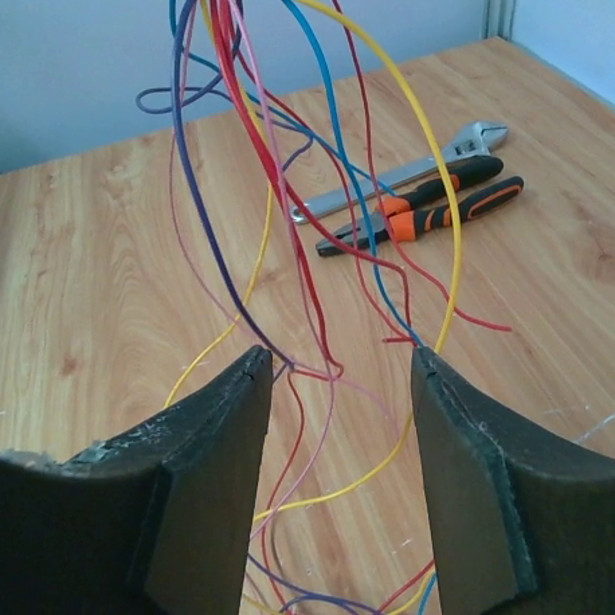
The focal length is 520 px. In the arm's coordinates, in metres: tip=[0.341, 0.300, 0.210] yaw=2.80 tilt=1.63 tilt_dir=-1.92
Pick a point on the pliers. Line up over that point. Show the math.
Pliers: at (408, 222)
Going straight down, the gripper lands at: (364, 567)
Offset right in the image ≈ 0.046 m
Offset up in the image ≈ 0.267 m
Image right, in the arm's axes = (cos(yaw), sin(yaw)) = (cos(2.80), sin(2.80)) = (-0.942, 0.335)
Image up, in the arm's axes = (-sin(yaw), cos(yaw)) = (-0.335, -0.942)
Move = offset right · image right + offset up · image up = 0.046 · (-0.942, 0.335) + 0.267 · (-0.335, -0.942) = (-0.133, -0.236) m
Target = tip + move = (0.341, 0.300) + (-0.133, -0.236) = (0.208, 0.064) m
Distance to move = √((-0.133)² + (-0.236)²) = 0.271 m
Lined up already (within 0.02 m)? 0.271 ≥ 0.02, so no
